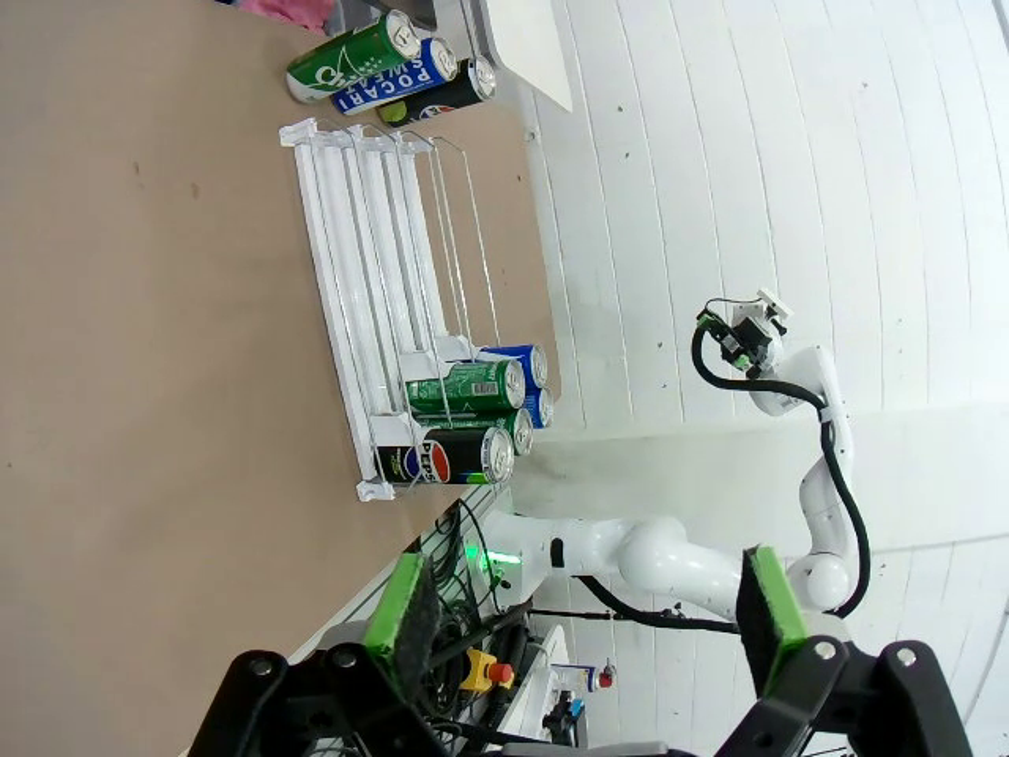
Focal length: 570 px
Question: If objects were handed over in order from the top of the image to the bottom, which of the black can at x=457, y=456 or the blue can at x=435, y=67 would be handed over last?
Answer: the black can

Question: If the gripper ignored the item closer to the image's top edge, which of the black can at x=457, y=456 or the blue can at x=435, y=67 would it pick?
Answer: the black can

